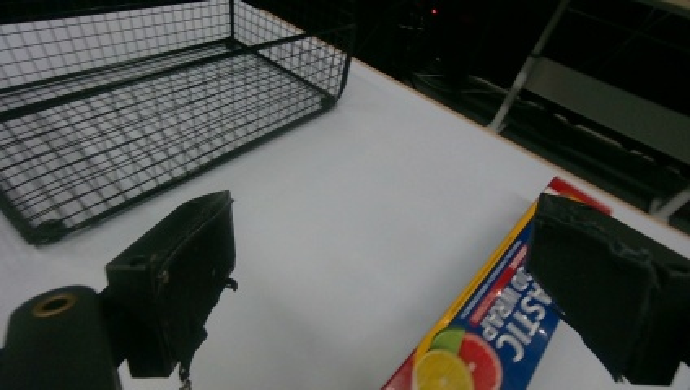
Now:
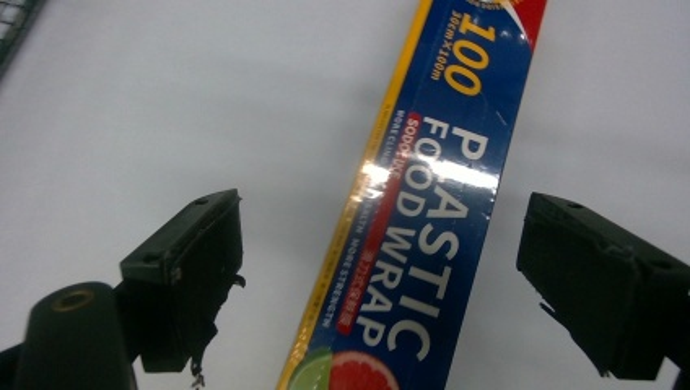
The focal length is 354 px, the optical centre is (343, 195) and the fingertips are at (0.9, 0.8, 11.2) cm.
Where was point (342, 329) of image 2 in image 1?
[472, 323]
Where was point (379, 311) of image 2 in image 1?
[495, 324]
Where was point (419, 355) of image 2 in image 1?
[514, 358]
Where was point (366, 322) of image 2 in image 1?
[487, 326]
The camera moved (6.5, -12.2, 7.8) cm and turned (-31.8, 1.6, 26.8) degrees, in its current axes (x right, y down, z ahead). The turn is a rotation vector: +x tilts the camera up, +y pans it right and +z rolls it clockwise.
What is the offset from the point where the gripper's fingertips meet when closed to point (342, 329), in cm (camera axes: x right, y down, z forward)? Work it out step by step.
Same point in image 1: (472, 323)
Lens distortion: small
Corrected for the turn = (472, 323) rotated by (31.8, -1.6, -26.8) degrees = (459, 57)
Parallax in y = 57 - 329 = -272 px
Pixels from centre = 57 - 195 = -138 px
Depth = (focal length · move down - pixels from centre · move ahead) / parallax = (354 · (-12.2) - (-138) · 7.8) / (-272) = (-4318.8 - (-1076.4)) / (-272) = -3242.4 / (-272) = 11.9 cm
Right of the camera = (x - centre x) · depth / focal length = (342 - 343) · 11.9 / 354 = 0.0 cm
Down from the camera = (y - centre y) · depth / focal length = (329 - 195) · 11.9 / 354 = 4.5 cm
Offset = (right, down, depth) - fingertips = (0.0, 4.5, 11.9) - (0.9, 0.8, 11.2) = (-0.9, 3.7, 0.7) cm
Would closing now pinch that exact spot? no
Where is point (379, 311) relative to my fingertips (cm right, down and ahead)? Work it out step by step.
Same point in image 1: (495, 324)
Lens distortion: small
Corrected for the turn = (495, 324) rotated by (31.8, -1.6, -26.8) degrees = (481, 47)
Parallax in y = 47 - 311 = -264 px
Pixels from centre = 47 - 195 = -148 px
Depth = (focal length · move down - pixels from centre · move ahead) / parallax = (354 · (-12.2) - (-148) · 7.8) / (-264) = (-4318.8 - (-1154.4)) / (-264) = -3164.4 / (-264) = 12.0 cm
Right of the camera = (x - centre x) · depth / focal length = (379 - 343) · 12.0 / 354 = 1.2 cm
Down from the camera = (y - centre y) · depth / focal length = (311 - 195) · 12.0 / 354 = 3.9 cm
Offset = (right, down, depth) - fingertips = (1.2, 3.9, 12.0) - (0.9, 0.8, 11.2) = (0.3, 3.1, 0.8) cm
Would closing now pinch that exact spot? no
